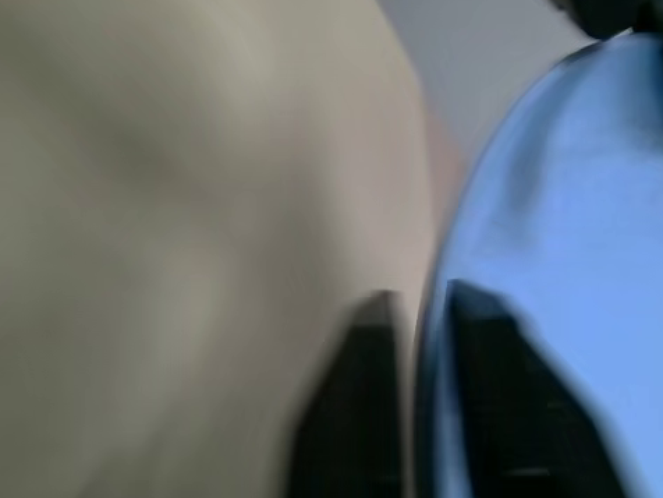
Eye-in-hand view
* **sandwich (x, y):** no sandwich visible
* **Euclidean distance the surface at x=653, y=183 to the surface at x=474, y=468:** 4.0 inches
* **depth to the blue plate @ x=648, y=290:** 5.0 inches
* **the surface at x=529, y=350 depth (from camera):** 2.9 inches
